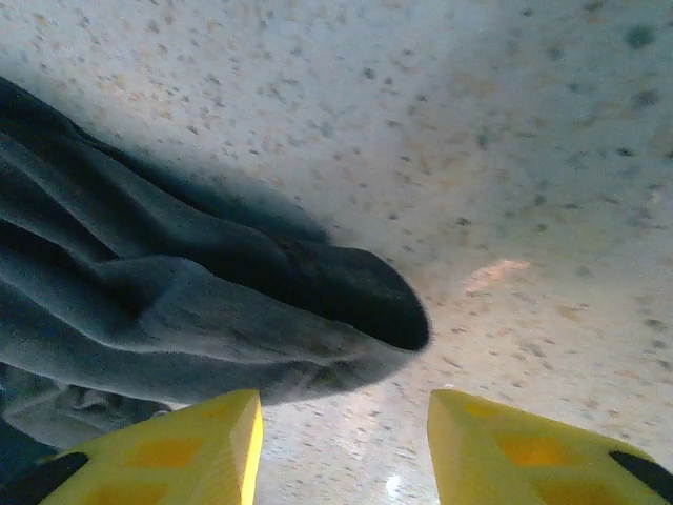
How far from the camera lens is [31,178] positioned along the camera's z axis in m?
0.125

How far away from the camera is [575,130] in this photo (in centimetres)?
7.7

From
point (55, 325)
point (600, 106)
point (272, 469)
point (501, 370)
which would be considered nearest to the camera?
point (600, 106)

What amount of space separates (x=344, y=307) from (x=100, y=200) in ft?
0.271

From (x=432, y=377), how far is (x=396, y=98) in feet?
0.303

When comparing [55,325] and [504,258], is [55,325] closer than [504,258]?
No

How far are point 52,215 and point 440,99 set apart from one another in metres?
0.123

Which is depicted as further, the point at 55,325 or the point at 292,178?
the point at 55,325

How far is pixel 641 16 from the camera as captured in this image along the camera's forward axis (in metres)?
0.064

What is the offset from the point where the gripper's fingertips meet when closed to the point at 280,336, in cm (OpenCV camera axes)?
(-1.5, -1.6, 0.5)

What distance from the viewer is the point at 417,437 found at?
0.166 m

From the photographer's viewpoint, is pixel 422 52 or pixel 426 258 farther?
pixel 426 258

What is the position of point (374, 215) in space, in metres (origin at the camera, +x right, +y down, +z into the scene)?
(0.010, -0.011, 0.109)

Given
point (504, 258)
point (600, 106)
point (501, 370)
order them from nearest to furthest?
point (600, 106)
point (504, 258)
point (501, 370)

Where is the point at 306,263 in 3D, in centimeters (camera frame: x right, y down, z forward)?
(-0.8, 0.2, 10.5)

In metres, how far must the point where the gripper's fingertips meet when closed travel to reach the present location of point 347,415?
0.095

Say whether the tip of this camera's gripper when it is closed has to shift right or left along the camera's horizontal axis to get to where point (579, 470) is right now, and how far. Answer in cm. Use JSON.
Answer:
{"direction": "right", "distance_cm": 3.3}

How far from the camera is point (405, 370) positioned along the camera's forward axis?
144 millimetres

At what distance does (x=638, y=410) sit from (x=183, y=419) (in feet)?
0.376

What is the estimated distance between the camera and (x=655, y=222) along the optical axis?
3.15 inches

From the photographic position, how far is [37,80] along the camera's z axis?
5.43 inches

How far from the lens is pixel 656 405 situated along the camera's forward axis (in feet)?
0.347

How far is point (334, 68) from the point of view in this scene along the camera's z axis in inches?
3.56

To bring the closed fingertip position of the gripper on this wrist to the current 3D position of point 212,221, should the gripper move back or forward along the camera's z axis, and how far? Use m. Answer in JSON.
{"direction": "forward", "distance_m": 0.021}

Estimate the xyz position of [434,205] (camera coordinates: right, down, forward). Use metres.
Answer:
(0.023, -0.012, 0.100)

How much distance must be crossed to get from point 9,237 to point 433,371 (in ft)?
0.486

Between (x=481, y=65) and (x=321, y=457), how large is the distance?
0.680ft
